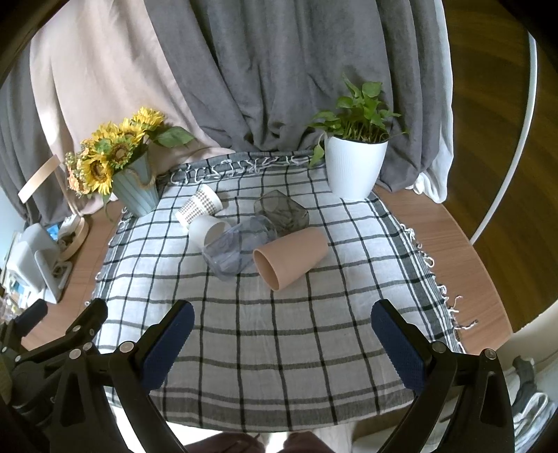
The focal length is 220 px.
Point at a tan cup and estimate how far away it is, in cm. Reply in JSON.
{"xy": [283, 260], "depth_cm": 30.6}
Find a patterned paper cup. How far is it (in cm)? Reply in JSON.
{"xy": [204, 202], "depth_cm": 43.3}
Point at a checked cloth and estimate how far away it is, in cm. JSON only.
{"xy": [297, 357], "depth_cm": 26.9}
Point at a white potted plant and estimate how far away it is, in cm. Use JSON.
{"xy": [357, 136], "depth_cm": 40.8}
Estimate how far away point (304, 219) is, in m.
0.394
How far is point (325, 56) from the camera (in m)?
0.373
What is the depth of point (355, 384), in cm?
23.3
